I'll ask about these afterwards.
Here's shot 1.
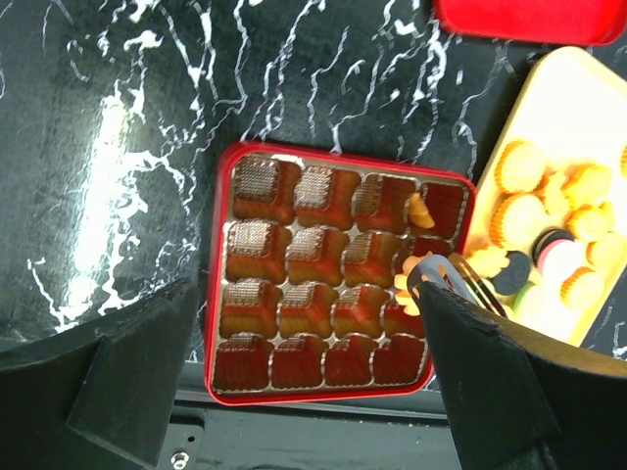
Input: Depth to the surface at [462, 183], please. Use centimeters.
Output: About 27.8 centimetres
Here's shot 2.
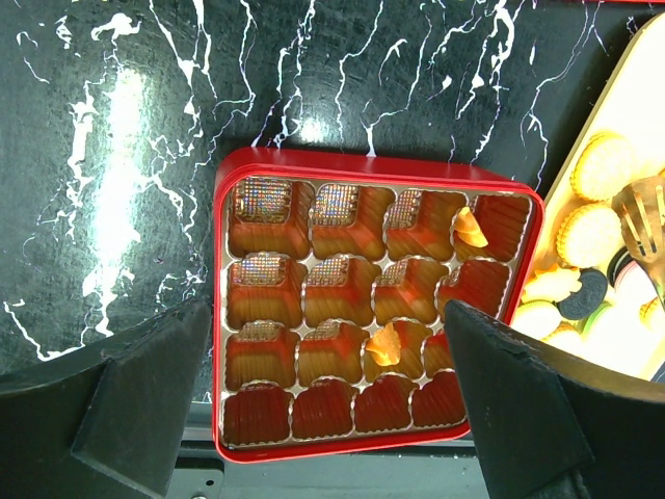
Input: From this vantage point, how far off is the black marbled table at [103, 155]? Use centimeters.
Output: About 21.7 centimetres
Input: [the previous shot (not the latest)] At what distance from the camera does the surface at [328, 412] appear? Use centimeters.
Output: About 38.0 centimetres
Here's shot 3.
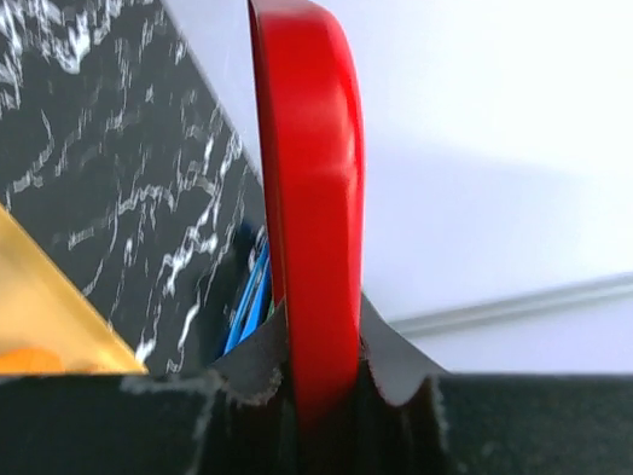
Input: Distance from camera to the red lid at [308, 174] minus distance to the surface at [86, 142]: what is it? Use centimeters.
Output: About -29.4 centimetres
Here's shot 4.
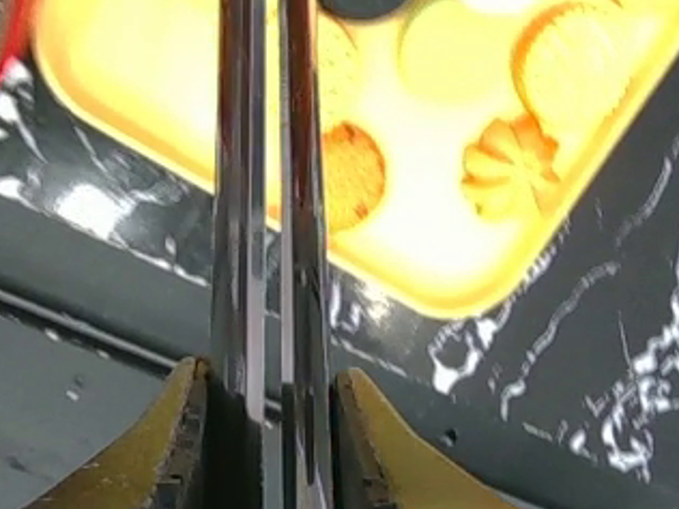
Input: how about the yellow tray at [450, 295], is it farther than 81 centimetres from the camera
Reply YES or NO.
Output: NO
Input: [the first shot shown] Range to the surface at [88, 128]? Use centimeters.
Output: About 24.8 centimetres
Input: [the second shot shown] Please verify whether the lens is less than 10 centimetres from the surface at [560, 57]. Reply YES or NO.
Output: NO
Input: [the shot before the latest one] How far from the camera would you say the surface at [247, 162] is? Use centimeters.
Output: About 63.9 centimetres
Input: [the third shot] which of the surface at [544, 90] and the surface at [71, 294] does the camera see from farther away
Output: The surface at [544, 90]
